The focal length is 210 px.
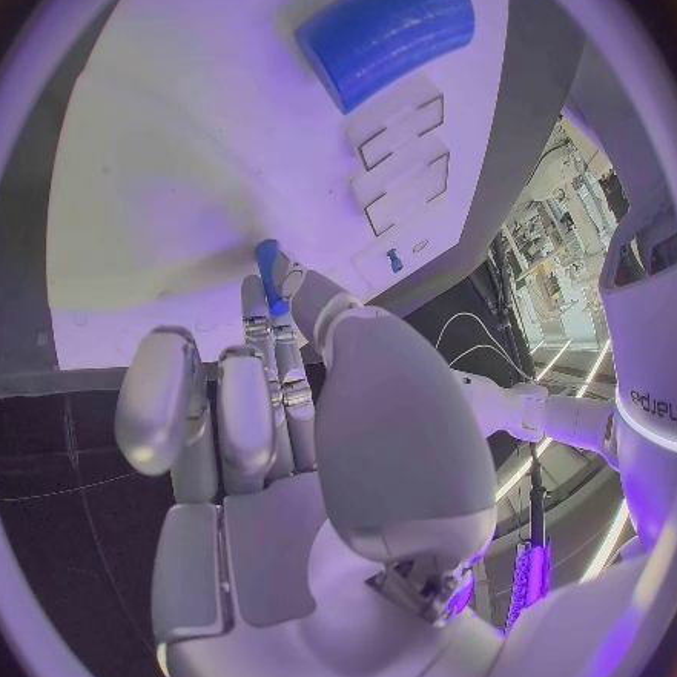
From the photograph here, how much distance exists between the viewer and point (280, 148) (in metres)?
0.087

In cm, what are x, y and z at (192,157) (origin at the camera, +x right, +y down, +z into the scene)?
(-6.5, -6.7, 6.7)

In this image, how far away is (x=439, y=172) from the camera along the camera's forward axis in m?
0.121

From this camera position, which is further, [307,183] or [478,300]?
[478,300]

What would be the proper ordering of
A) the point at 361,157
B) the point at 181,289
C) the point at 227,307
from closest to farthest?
the point at 361,157 < the point at 181,289 < the point at 227,307

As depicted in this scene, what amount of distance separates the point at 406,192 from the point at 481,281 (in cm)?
74.9

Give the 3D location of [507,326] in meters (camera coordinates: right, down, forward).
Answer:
(0.633, -0.042, 0.631)

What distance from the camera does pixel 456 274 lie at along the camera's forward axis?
21.18 inches

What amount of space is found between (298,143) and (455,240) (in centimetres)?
31.0

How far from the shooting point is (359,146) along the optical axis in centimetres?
9.5

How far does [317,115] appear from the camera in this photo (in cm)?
8.0

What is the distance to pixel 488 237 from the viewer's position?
1.239ft

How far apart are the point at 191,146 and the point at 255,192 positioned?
1.71 inches

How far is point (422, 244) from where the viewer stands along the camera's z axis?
251 millimetres

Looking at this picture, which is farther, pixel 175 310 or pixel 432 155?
pixel 175 310

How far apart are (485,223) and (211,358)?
0.483 meters

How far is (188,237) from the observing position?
0.099 m

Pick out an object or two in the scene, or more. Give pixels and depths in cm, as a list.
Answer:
- board (169, 165): 6.2 cm
